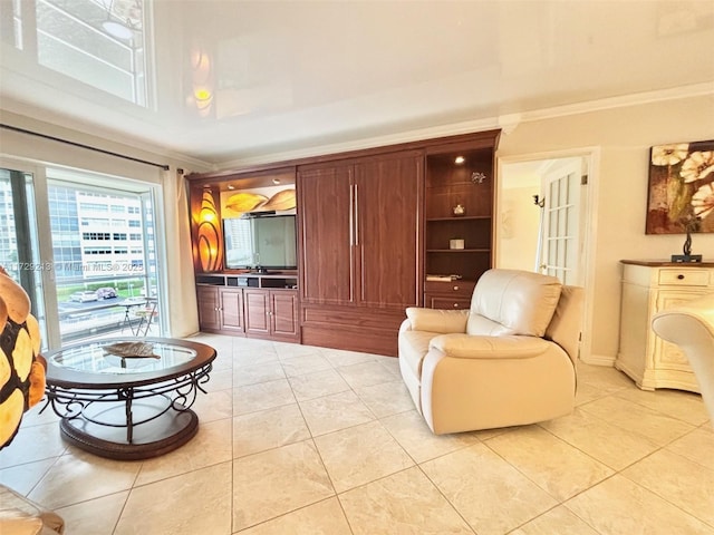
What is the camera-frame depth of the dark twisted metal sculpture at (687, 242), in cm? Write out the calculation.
Edge pixels: (689, 217), (689, 262)
Actual size across the view ≈ 34.7 cm
Apparent size = 262 - 217 = 45 px
Focal length ≈ 310 px
Distance from the camera = focal length × actual size / apparent size = 310 × 34.7 / 45 = 239.0 cm
